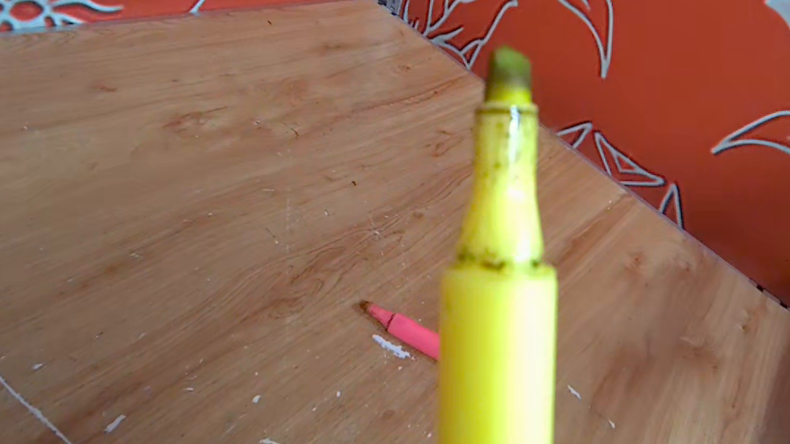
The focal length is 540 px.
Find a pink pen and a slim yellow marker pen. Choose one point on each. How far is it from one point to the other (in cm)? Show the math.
Pink pen: pixel (413, 335), depth ~ 37.6 cm
Slim yellow marker pen: pixel (499, 281), depth ~ 6.5 cm
Difference in the image plane ~ 8.9 cm
Depth difference = 37.6 - 6.5 = 31.1 cm
Total distance = sqrt(difference in the image plane**2 + depth difference**2) = sqrt(8.9**2 + 31.1**2) = 32.3 cm
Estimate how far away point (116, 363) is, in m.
0.303
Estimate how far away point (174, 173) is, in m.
0.416
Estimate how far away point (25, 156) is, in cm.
37.9
